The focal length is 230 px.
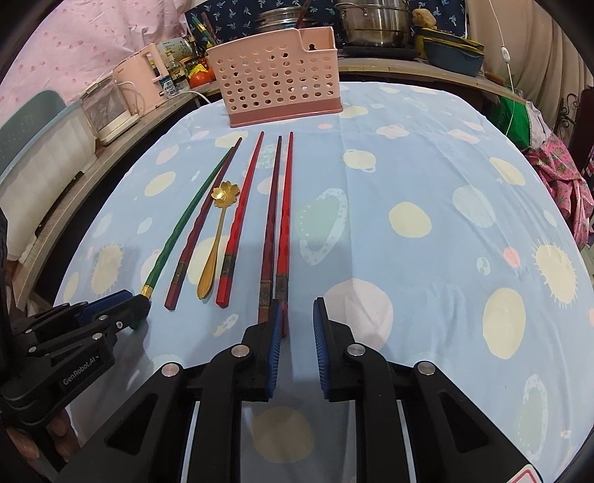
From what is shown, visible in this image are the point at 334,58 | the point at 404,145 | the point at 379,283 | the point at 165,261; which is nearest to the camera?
the point at 379,283

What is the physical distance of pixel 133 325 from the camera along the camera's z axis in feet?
0.463

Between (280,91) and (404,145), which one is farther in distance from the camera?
(280,91)

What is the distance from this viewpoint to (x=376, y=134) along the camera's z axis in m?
0.240

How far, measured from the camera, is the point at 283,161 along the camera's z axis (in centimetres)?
23.1

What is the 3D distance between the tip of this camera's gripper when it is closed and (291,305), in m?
0.011

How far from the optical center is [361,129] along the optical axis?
252 mm

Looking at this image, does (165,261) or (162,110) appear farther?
(162,110)

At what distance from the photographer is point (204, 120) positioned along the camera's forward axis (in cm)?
38.2

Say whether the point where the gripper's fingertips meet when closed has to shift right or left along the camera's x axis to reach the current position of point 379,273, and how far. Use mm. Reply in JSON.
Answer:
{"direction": "right", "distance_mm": 51}

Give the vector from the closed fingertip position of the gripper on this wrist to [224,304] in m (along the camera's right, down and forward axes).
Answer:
(-0.050, -0.001, 0.014)

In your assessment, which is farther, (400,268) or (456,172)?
(456,172)

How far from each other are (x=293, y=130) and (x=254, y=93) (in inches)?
3.82

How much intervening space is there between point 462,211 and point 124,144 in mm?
584

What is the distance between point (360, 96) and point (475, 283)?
0.375 metres

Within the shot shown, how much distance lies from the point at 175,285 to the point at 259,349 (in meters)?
0.111

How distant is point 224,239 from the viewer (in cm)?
18.1

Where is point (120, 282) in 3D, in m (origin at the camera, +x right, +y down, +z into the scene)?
(-0.175, 0.032, 0.175)

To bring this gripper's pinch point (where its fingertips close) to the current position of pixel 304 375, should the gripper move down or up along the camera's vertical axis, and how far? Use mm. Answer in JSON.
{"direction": "down", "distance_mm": 31}

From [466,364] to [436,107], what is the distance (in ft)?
1.323

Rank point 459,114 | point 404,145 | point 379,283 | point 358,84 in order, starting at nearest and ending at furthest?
point 379,283, point 404,145, point 459,114, point 358,84

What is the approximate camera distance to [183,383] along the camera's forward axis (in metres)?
0.062

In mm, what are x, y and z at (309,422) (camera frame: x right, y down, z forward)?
(6, 89, 95)

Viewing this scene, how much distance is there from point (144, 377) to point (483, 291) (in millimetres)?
243

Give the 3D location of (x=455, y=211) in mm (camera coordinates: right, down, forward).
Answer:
(129, -31, 155)

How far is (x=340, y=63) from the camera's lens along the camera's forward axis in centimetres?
51.6

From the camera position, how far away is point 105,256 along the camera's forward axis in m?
0.202
